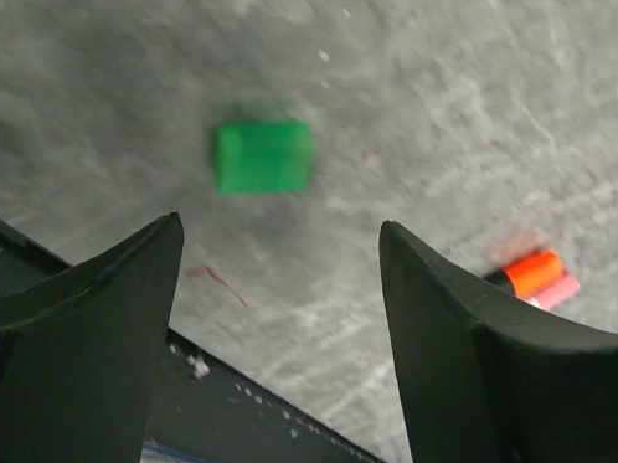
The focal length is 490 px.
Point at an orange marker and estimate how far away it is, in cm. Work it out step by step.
Pixel: (540, 269)
Endpoints: (519, 261), (534, 292)
Apparent span = sqrt((534 - 519)**2 + (292 - 261)**2) = 34 px
Real span ~ 2.1 cm
Depth = focal length * real span / apparent span = 490 * 2.1 / 34 = 30.3 cm
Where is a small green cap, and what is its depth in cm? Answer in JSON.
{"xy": [261, 158], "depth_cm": 16.4}
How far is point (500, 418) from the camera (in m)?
0.061
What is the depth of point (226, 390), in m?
0.267
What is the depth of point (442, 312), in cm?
8.3
